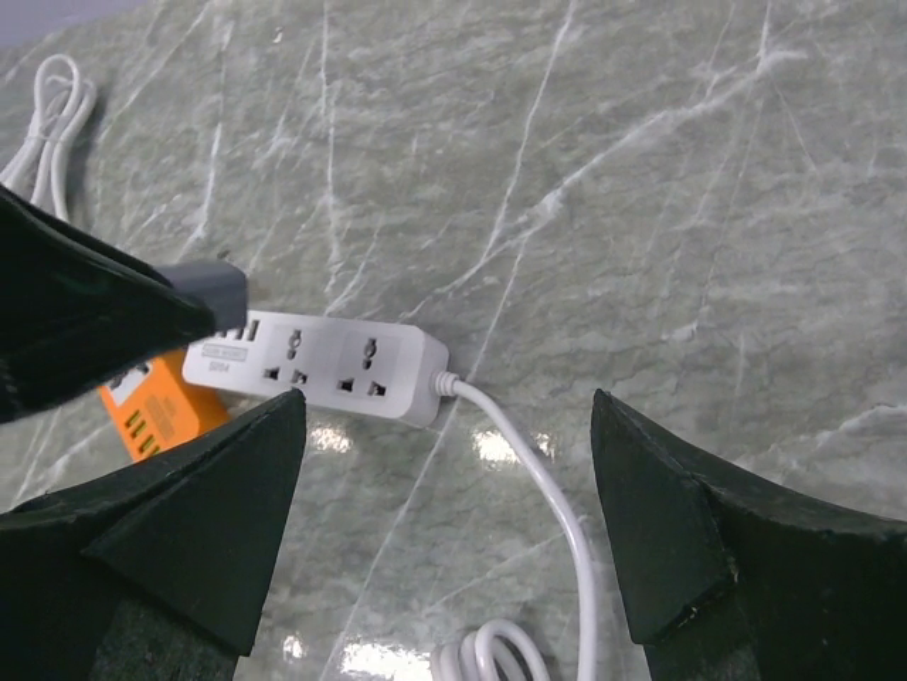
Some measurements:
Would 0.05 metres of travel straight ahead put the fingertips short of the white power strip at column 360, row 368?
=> Yes.
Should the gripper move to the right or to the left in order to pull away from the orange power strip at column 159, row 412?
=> right
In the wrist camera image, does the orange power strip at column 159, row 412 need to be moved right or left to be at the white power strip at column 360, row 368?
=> right
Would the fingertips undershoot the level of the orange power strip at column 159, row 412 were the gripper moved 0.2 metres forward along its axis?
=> No.
